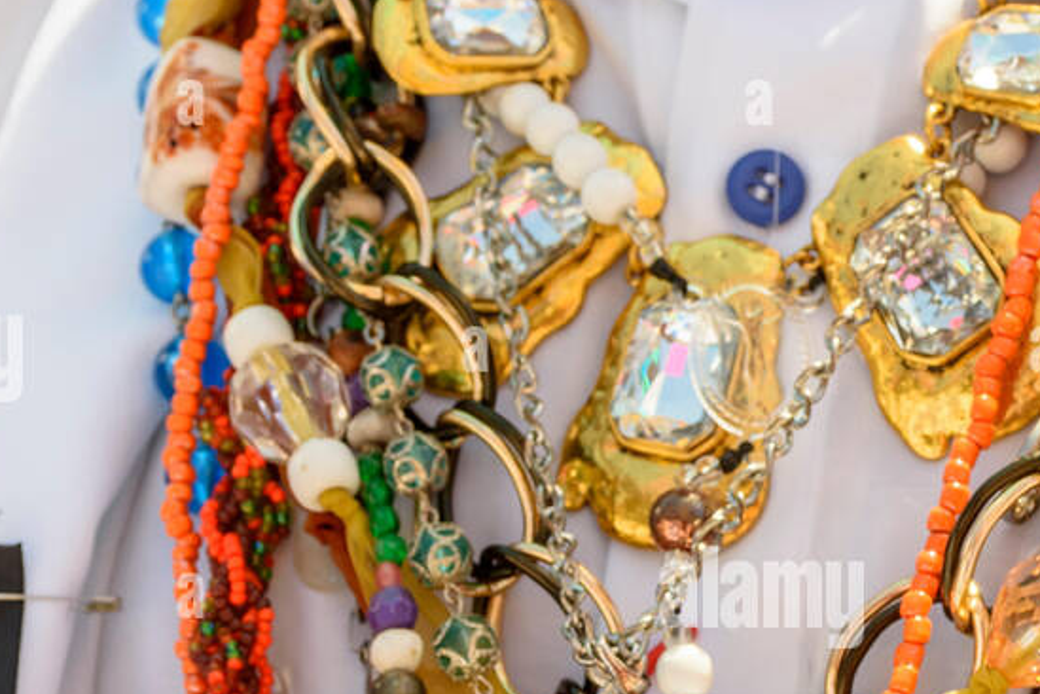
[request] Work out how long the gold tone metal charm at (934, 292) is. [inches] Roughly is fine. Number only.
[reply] 2
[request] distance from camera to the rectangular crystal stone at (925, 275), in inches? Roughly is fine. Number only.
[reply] 27
